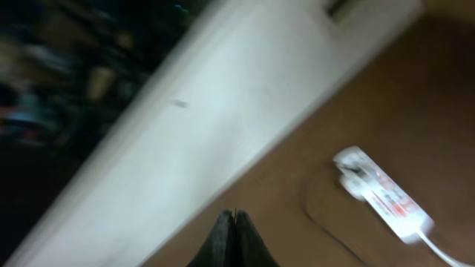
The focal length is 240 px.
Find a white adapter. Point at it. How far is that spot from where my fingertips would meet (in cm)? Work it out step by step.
Where the fingertips would meet: pixel (234, 221), depth ≈ 9.5 cm
White adapter: pixel (367, 182), depth ≈ 50.2 cm
Ahead = object depth − fingertip depth = 50.2 − 9.5 = 40.7 cm
Right of the fingertips ≈ 27.6 cm
Down from the fingertips ≈ 6.9 cm
Total distance = √(ahead² + right² + down²) = √(40.7² + 27.6² + 6.9²) = 49.7 cm
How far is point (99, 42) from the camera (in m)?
0.461
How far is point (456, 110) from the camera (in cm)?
48.3
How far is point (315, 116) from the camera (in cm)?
68.9
